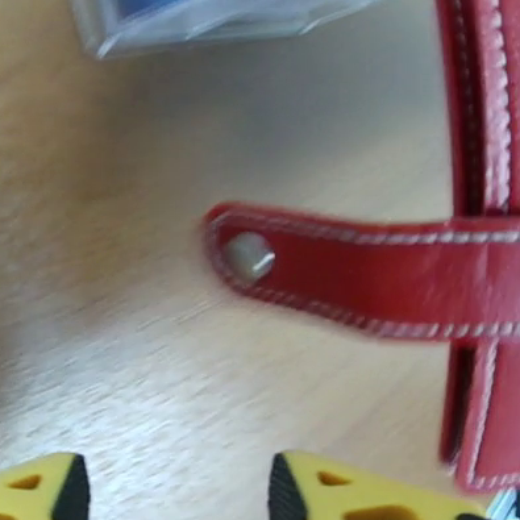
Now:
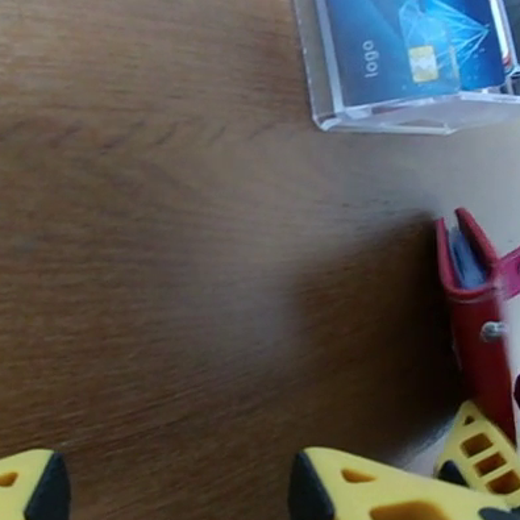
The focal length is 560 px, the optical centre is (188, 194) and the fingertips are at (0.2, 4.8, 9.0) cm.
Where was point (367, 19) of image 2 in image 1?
out of view
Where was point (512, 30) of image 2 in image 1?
out of view
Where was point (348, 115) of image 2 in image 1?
[122, 33]
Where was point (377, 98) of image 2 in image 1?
[153, 5]
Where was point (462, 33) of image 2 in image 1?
out of view
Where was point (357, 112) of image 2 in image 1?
[132, 27]
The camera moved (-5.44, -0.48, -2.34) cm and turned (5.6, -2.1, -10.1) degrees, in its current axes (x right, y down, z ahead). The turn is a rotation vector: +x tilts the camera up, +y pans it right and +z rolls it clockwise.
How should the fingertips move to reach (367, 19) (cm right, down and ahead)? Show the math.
Match in image 1: out of view, so can't triangulate
Estimated depth ≈ 16.5 cm
Right of the camera ≈ 5.8 cm
Down from the camera ≈ -5.6 cm
Offset = (right, down, depth) - fingertips = (5.8, -5.6, 16.5) - (0.2, 4.8, 9.0) = (5.6, -10.4, 7.5) cm
Is that point where the fingertips would close? no
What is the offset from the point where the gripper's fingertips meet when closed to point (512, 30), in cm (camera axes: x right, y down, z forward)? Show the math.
Match in image 1: out of view, so can't triangulate
Estimated depth ≈ 16.1 cm
Right of the camera ≈ 11.3 cm
Down from the camera ≈ -5.7 cm
Offset = (right, down, depth) - fingertips = (11.3, -5.7, 16.1) - (0.2, 4.8, 9.0) = (11.1, -10.5, 7.1) cm
Is that point where the fingertips would close? no
